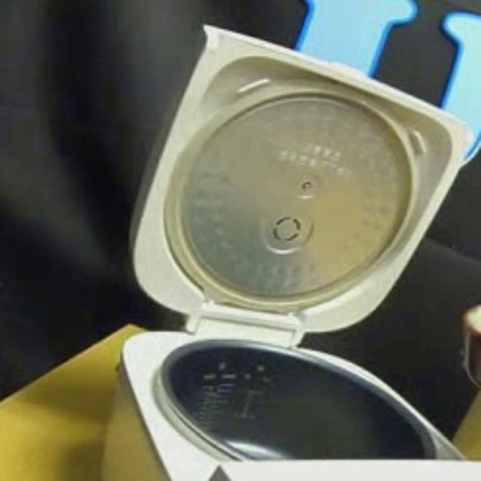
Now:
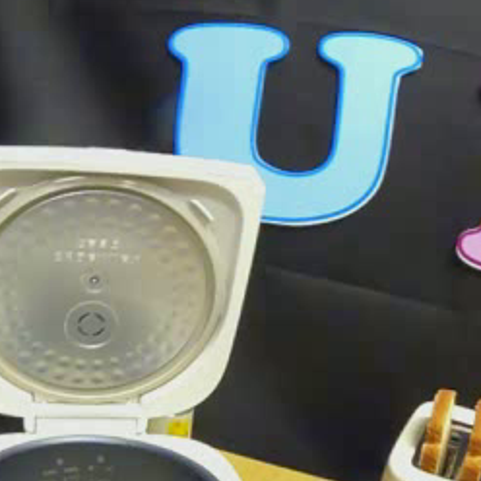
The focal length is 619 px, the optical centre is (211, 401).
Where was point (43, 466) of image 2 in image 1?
[207, 368]
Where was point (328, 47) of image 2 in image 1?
[452, 23]
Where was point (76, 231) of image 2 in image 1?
[306, 135]
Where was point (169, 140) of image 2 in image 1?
hidden
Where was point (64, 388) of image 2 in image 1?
[238, 291]
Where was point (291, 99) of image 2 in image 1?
[407, 62]
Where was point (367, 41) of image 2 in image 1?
out of view
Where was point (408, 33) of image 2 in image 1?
out of view
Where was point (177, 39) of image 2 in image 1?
out of view
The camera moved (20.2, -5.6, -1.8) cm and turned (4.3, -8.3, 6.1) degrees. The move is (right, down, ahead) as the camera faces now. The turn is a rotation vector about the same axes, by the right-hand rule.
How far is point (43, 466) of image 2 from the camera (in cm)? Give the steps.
In image 1: (207, 368)
Lens distortion: too large to triangulate
Depth by eye ~ 49.3 cm
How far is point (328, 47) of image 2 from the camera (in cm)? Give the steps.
In image 1: (452, 23)
Lens distortion: too large to triangulate
Depth by eye ~ 63.9 cm
